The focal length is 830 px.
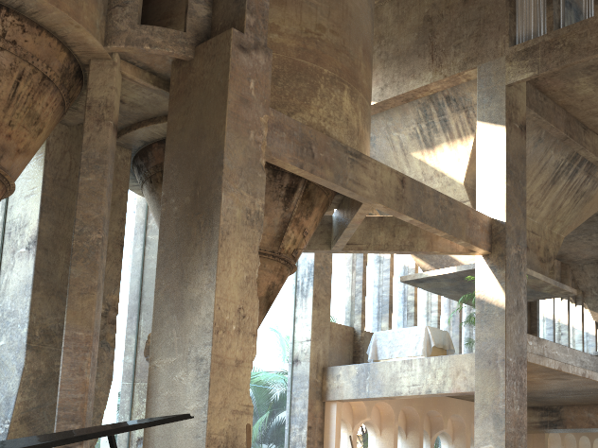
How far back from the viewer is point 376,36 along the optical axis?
18.1 meters

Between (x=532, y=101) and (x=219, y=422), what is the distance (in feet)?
34.7

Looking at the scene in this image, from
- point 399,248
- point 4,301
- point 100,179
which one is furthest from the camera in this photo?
point 399,248

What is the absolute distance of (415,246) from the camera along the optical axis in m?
14.7

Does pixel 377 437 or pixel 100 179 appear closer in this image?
pixel 100 179

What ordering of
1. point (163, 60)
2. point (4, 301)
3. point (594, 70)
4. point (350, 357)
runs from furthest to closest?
point (350, 357) > point (594, 70) > point (4, 301) > point (163, 60)

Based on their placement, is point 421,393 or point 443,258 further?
point 443,258

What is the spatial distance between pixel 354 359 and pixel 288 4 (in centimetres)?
849

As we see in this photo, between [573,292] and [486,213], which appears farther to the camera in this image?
[573,292]

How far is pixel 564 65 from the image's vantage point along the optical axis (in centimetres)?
1463

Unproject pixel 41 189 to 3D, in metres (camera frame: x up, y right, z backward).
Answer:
(0.44, -3.48, -11.53)

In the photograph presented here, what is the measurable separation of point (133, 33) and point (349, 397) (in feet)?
29.9

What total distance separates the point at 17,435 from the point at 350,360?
28.8 feet

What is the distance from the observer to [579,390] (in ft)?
57.9

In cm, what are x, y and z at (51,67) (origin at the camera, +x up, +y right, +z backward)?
(174, -280, -986)

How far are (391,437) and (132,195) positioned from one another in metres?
35.2

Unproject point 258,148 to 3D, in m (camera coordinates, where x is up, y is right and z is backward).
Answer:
(0.83, -0.45, -9.58)

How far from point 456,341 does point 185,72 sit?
12963mm

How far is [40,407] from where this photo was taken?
35.9 ft

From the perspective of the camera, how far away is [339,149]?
12020 mm

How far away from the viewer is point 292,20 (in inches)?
480

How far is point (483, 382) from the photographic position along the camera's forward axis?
13969 mm

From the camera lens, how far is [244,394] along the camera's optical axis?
870 centimetres
